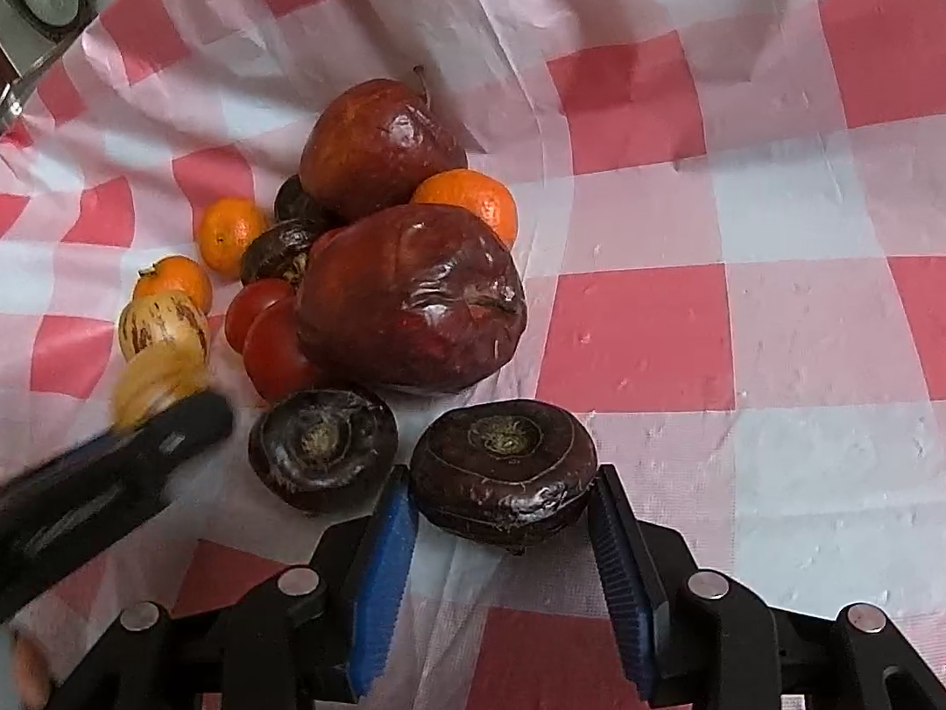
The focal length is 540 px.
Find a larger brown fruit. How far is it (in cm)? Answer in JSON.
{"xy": [412, 299], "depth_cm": 13.1}
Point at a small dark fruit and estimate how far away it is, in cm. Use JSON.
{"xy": [505, 472], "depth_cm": 10.6}
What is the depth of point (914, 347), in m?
0.120
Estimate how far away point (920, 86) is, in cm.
13.2
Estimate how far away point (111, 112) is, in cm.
23.7
